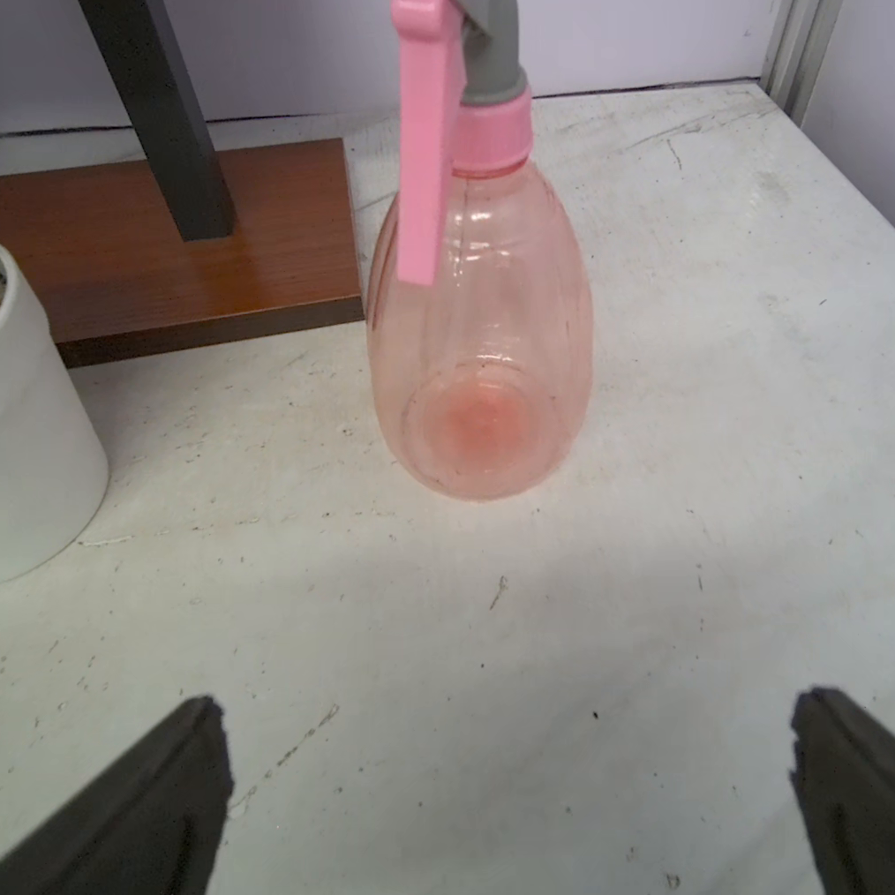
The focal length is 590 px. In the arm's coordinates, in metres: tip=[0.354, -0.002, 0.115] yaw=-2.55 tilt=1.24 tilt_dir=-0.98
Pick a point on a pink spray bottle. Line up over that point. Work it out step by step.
Pink spray bottle: pixel (477, 347)
Spot straight below the gripper: (507, 849)
Gap right in the image ~ -0.010 m
Gap up in the image ~ 0.108 m
Image right, in the arm's axes = (cos(yaw), sin(yaw)) = (cos(-2.55), sin(-2.55)) = (-0.830, -0.558)
Image up, in the arm's axes = (-sin(yaw), cos(yaw)) = (0.558, -0.830)
Move = gap right * image right + gap up * image up = -0.010 * (-0.830, -0.558) + 0.108 * (0.558, -0.830) = (0.069, -0.084) m
Target = tip + move = (0.354, -0.002) + (0.069, -0.084) = (0.423, -0.086) m
Length of the move = sqrt(0.069**2 + (-0.084)**2) = 0.109 m
Lined up before moving (within 0.02 m)? 0.109 >= 0.02, so no
